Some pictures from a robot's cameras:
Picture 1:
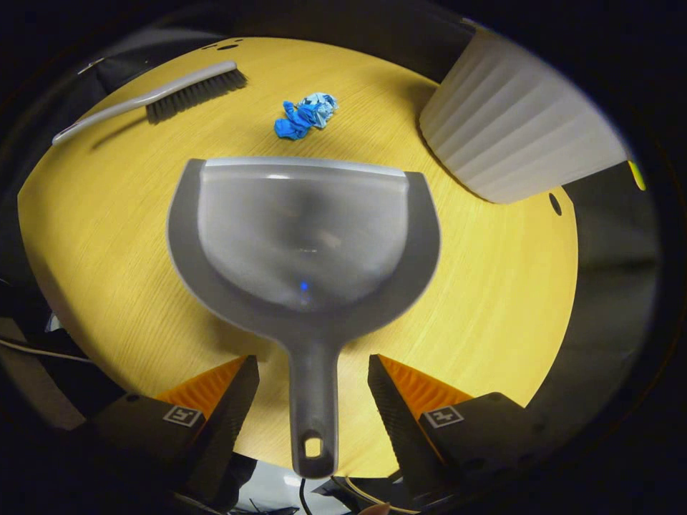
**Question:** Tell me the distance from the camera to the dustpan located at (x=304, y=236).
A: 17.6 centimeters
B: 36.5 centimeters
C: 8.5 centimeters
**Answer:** A

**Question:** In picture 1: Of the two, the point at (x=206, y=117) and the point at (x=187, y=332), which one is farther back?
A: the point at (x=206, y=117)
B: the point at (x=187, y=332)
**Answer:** A

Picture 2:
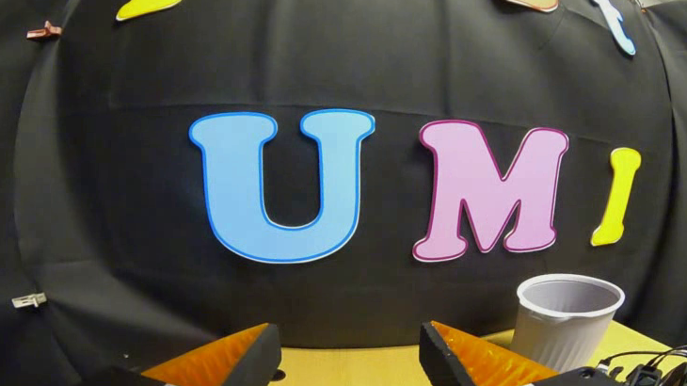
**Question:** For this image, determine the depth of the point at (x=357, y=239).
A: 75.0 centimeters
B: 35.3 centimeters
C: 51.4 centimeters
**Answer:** C

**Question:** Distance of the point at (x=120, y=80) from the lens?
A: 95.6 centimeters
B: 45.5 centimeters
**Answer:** B

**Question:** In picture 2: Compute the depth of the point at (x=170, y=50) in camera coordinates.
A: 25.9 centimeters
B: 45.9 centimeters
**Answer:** B

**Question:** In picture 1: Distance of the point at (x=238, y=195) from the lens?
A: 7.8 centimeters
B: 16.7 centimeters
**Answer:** B

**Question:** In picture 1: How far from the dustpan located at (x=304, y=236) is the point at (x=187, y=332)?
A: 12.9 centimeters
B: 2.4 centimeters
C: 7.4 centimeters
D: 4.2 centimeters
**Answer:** A

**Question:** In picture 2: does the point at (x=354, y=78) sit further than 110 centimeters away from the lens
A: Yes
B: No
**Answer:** B

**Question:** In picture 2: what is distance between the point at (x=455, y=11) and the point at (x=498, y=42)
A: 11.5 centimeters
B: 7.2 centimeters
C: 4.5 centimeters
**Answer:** A

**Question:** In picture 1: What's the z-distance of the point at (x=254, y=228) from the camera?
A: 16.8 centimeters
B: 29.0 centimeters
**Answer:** A

